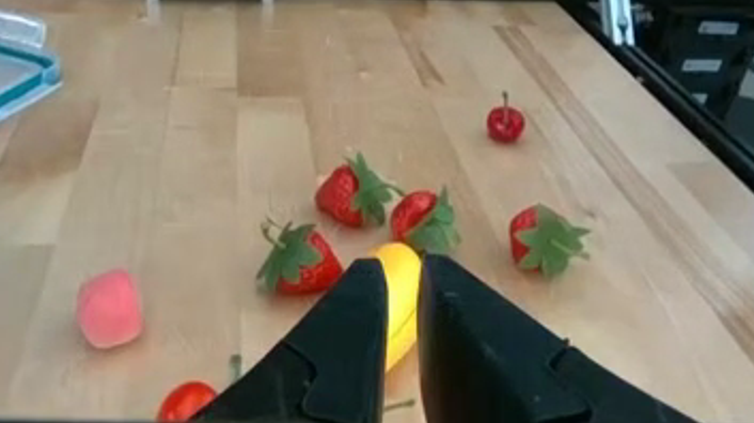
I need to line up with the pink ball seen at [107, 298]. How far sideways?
From here, 10.9 centimetres to the left.
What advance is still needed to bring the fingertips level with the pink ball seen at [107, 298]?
That'd be 15.9 centimetres.
